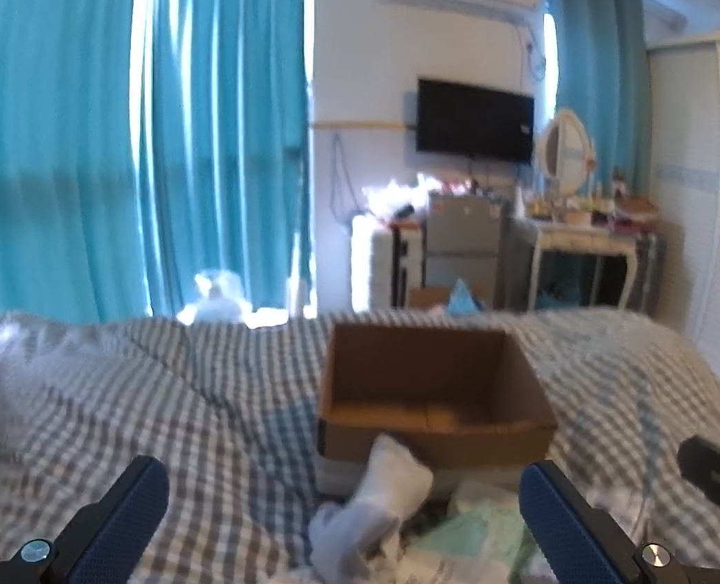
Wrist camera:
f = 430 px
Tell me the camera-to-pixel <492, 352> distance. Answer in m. Around 0.51m
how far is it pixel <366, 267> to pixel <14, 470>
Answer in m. Around 1.87m
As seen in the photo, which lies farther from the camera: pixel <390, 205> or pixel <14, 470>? Pixel <390, 205>
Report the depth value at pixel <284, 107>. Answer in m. Around 2.19m
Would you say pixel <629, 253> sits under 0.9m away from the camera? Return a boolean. False
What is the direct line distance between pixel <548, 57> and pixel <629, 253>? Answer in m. Around 1.29m
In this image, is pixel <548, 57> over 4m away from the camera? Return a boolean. False
